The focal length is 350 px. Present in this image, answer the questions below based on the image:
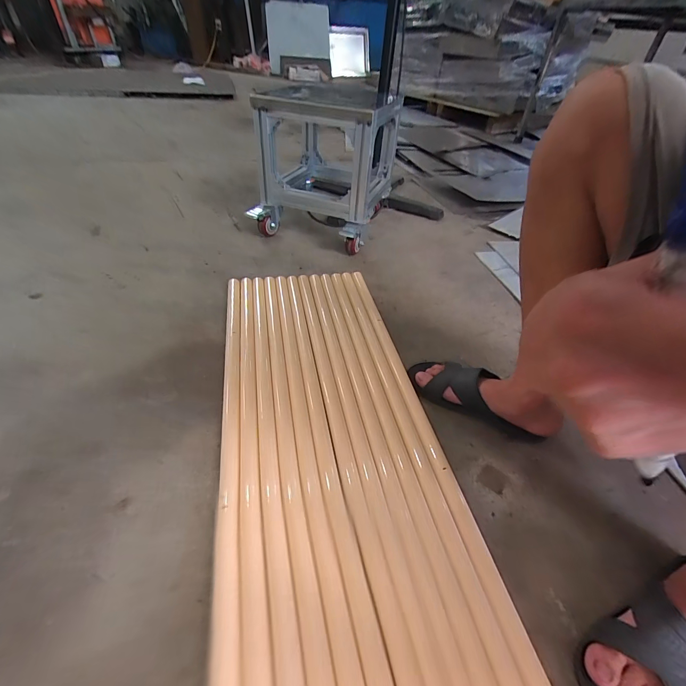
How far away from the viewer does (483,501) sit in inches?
20.20

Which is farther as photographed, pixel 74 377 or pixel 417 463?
pixel 74 377

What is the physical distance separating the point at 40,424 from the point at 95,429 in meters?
0.09

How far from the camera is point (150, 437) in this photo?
54.3 centimetres

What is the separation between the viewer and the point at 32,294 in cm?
77.4

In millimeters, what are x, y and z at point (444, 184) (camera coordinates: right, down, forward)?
(452, -705, 1544)

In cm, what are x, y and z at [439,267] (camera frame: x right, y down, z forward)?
(27.7, -21.9, 100.4)

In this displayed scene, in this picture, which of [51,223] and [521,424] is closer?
[521,424]

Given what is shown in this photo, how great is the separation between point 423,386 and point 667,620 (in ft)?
1.32

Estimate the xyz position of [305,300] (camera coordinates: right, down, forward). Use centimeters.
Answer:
(-8.6, -9.7, 79.6)

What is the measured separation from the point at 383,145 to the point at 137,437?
3.345 feet

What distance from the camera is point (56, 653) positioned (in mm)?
355

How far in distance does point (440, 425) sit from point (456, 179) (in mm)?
1372

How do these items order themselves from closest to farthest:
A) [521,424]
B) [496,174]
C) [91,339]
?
[521,424] < [91,339] < [496,174]

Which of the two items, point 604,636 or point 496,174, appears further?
point 496,174

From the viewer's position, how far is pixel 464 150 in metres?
1.95

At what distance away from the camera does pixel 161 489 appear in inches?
19.33

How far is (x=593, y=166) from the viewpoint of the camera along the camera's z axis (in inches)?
12.69

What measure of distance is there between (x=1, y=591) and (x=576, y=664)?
0.65 m

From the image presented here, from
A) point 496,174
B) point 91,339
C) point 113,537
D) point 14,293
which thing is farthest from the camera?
point 496,174

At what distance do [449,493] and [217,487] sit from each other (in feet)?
1.08

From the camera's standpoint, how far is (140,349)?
682 millimetres

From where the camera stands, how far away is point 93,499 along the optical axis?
0.47 m
